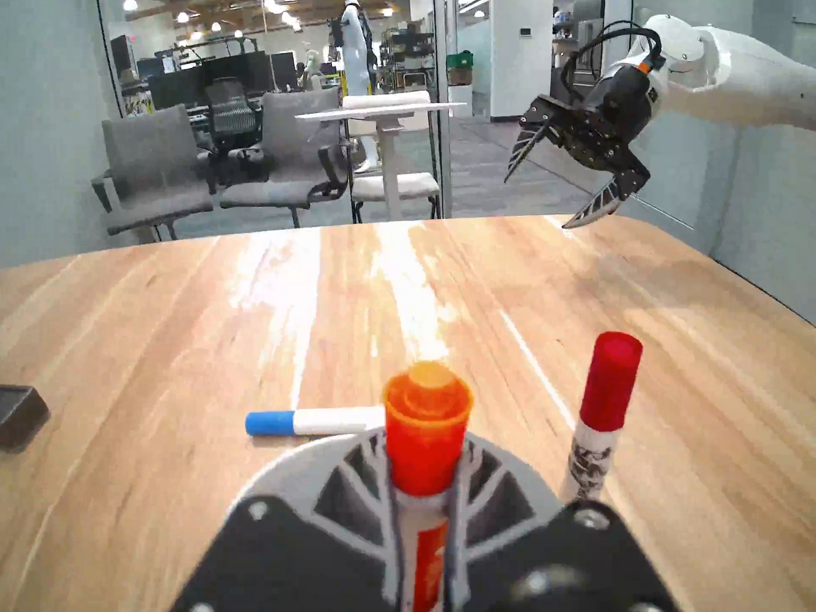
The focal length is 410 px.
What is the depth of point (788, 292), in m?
1.50
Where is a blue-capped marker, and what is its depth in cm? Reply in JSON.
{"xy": [350, 419], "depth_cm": 27.9}
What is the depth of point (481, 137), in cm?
557.4
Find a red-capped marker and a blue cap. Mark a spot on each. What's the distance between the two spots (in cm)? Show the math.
Red-capped marker: pixel (612, 375), depth ≈ 14.1 cm
Blue cap: pixel (278, 422), depth ≈ 27.9 cm
Difference in the image plane ≈ 17.4 cm
Depth difference = 27.9 - 14.1 = 13.8 cm
Distance = sqrt(difference in the image plane^2 + depth difference^2) = sqrt(17.4^2 + 13.8^2) = 22.2 cm
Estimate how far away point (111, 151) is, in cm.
184.4
